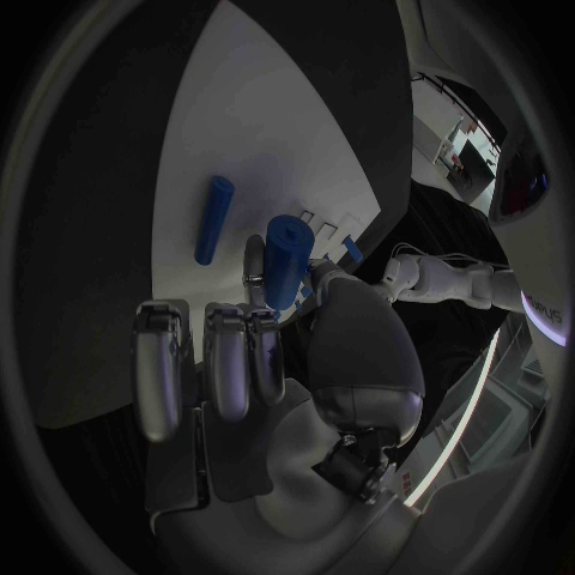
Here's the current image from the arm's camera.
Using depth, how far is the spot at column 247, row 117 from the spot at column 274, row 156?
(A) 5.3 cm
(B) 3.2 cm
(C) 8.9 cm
B
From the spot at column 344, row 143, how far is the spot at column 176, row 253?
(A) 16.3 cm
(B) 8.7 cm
A
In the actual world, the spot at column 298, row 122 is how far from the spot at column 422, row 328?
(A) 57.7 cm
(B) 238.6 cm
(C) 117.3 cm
C
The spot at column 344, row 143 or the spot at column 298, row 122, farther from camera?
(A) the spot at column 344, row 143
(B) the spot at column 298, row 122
A
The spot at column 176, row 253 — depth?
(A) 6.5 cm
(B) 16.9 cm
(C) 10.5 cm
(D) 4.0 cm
C
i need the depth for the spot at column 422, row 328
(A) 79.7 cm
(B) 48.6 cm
A
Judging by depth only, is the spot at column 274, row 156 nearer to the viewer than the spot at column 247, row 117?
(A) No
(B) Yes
A
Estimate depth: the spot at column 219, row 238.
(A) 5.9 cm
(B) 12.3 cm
B
